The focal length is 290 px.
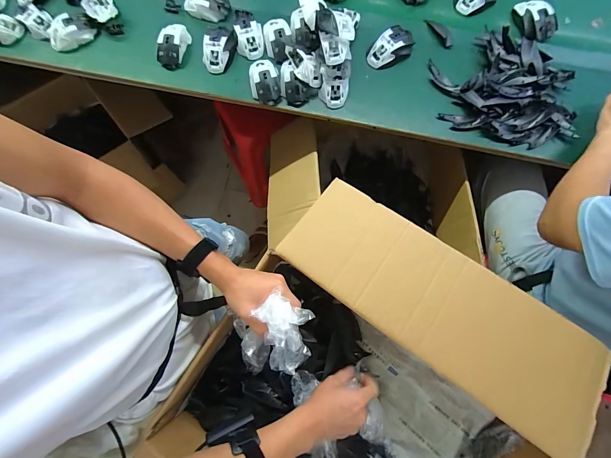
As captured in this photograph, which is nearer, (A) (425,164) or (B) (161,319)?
(B) (161,319)

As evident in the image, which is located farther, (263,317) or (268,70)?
(268,70)

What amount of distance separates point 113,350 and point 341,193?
0.39 m

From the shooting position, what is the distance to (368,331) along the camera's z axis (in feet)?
1.83

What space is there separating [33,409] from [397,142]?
94.3cm

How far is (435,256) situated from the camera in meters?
0.47

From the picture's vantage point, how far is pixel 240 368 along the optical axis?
1.668 ft

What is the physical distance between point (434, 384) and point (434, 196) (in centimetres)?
56.6

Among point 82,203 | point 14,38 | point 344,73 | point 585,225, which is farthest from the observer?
point 14,38

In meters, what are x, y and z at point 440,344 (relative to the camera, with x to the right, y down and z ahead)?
(0.192, 0.164, 0.417)

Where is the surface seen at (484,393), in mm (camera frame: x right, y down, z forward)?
(240, 221, 392)

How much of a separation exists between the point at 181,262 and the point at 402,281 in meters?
0.33

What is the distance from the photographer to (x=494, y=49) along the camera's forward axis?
67.5cm

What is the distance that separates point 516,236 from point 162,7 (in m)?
1.06

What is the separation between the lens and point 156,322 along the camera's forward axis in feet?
1.17

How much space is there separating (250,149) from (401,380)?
858mm

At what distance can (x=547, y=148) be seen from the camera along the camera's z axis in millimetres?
658

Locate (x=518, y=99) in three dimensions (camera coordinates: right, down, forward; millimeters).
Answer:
(472, -287, 648)

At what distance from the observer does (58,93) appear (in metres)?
1.15

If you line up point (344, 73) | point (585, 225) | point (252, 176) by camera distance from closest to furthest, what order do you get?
point (585, 225) → point (344, 73) → point (252, 176)

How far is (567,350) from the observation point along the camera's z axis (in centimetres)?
39.6

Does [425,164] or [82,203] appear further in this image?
[425,164]

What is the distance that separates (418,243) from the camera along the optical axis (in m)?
0.47
